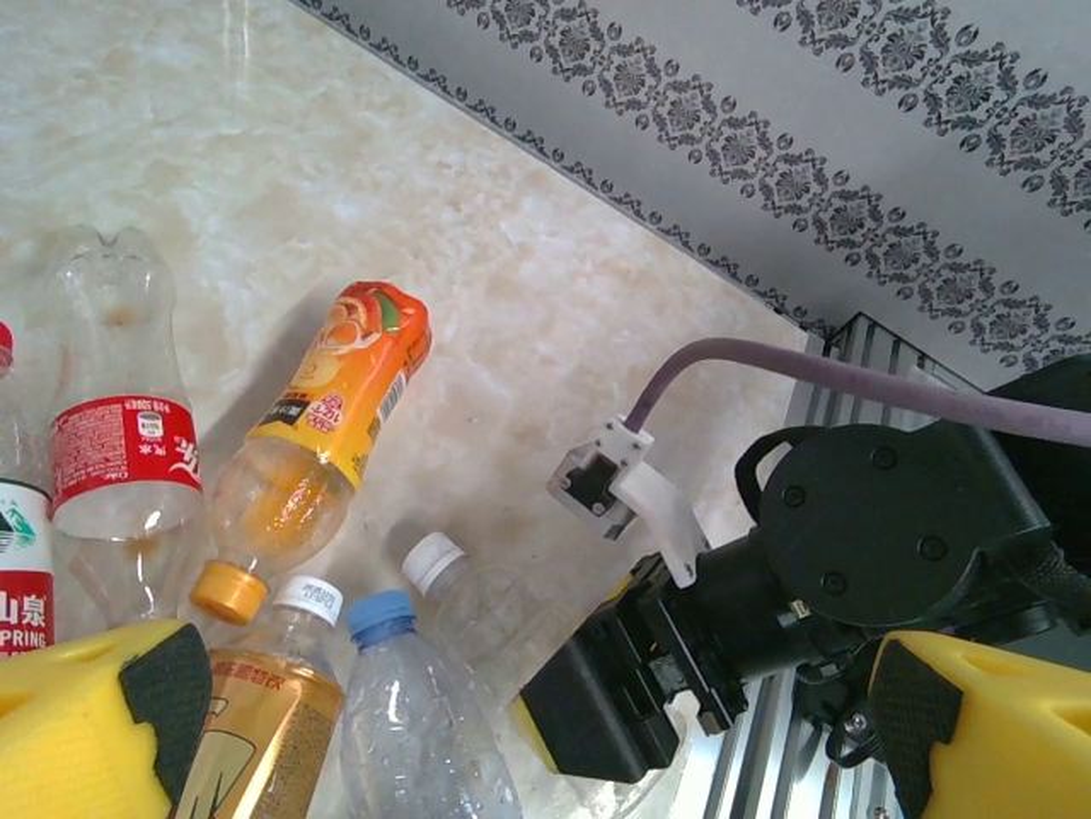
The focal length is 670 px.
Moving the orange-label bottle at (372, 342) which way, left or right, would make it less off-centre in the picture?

right

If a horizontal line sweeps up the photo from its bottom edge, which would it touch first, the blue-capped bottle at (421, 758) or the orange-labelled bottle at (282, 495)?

the blue-capped bottle

